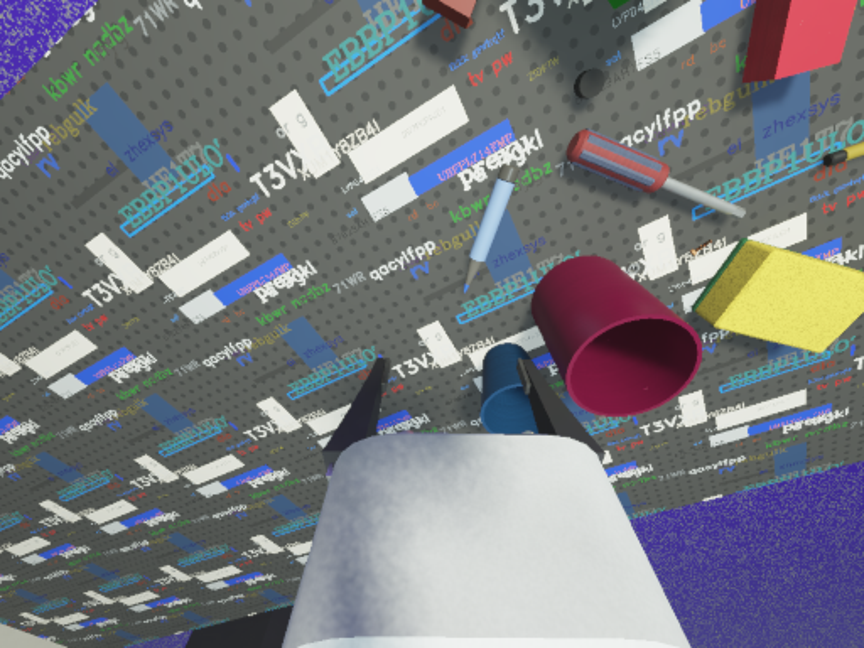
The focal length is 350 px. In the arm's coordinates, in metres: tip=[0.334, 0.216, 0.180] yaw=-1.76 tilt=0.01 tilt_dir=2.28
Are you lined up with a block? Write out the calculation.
Block: at (795, 36)
Where the gripper would land: (446, 247)
Offset right in the image ≈ 0.207 m
Offset up in the image ≈ 0.142 m
Image right, in the arm's axes = (cos(yaw), sin(yaw)) = (cos(-1.76), sin(-1.76)) = (-0.188, -0.982)
Image up, in the arm's axes = (-sin(yaw), cos(yaw)) = (0.982, -0.188)
Move = offset right × image right + offset up × image up = 0.207 × (-0.188, -0.982) + 0.142 × (0.982, -0.188) = (0.101, -0.230) m
Target = tip + move = (0.334, 0.216) + (0.101, -0.230) = (0.435, -0.014) m
Distance to move = √(0.101² + (-0.230)²) = 0.251 m
Lined up (within 0.02 m)? 0.251 ≥ 0.02, so no
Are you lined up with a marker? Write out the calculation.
Marker: at (491, 220)
Where the gripper would land: (446, 247)
Offset right in the image ≈ 0.036 m
Offset up in the image ≈ 0.027 m
Image right, in the arm's axes = (cos(yaw), sin(yaw)) = (cos(-1.76), sin(-1.76)) = (-0.188, -0.982)
Image up, in the arm's axes = (-sin(yaw), cos(yaw)) = (0.982, -0.188)
Move = offset right × image right + offset up × image up = 0.036 × (-0.188, -0.982) + 0.027 × (0.982, -0.188) = (0.020, -0.040) m
Target = tip + move = (0.334, 0.216) + (0.020, -0.040) = (0.354, 0.176) m
Distance to move = √(0.020² + (-0.040)²) = 0.045 m
Lined up (within 0.02 m)? 0.045 ≥ 0.02, so no
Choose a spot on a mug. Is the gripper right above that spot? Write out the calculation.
Mug: at (625, 351)
Where the gripper would land: (446, 247)
Offset right in the image ≈ 0.160 m
Offset up in the image ≈ -0.079 m
Image right, in the arm's axes = (cos(yaw), sin(yaw)) = (cos(-1.76), sin(-1.76)) = (-0.188, -0.982)
Image up, in the arm's axes = (-sin(yaw), cos(yaw)) = (0.982, -0.188)
Move = offset right × image right + offset up × image up = 0.160 × (-0.188, -0.982) + (-0.079) × (0.982, -0.188) = (-0.108, -0.142) m
Target = tip + move = (0.334, 0.216) + (-0.108, -0.142) = (0.226, 0.074) m
Distance to move = √((-0.108)² + (-0.142)²) = 0.178 m
Lined up (within 0.02 m)? 0.178 ≥ 0.02, so no
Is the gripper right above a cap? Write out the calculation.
Cap: at (589, 83)
Where the gripper would land: (446, 247)
Offset right in the image ≈ 0.094 m
Offset up in the image ≈ 0.120 m
Image right, in the arm's axes = (cos(yaw), sin(yaw)) = (cos(-1.76), sin(-1.76)) = (-0.188, -0.982)
Image up, in the arm's axes = (-sin(yaw), cos(yaw)) = (0.982, -0.188)
Move = offset right × image right + offset up × image up = 0.094 × (-0.188, -0.982) + 0.120 × (0.982, -0.188) = (0.100, -0.115) m
Target = tip + move = (0.334, 0.216) + (0.100, -0.115) = (0.434, 0.101) m
Distance to move = √(0.100² + (-0.115)²) = 0.152 m
Lined up (within 0.02 m)? 0.152 ≥ 0.02, so no
